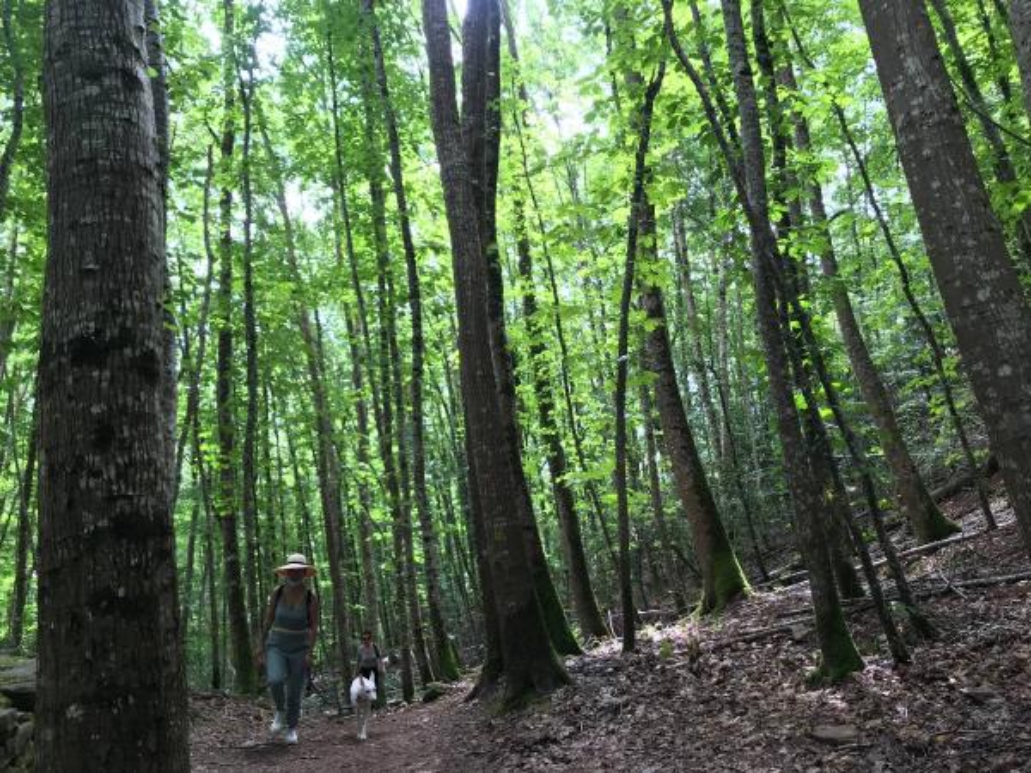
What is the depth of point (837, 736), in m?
4.617
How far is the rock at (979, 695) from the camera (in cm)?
459.6
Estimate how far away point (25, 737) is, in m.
6.254
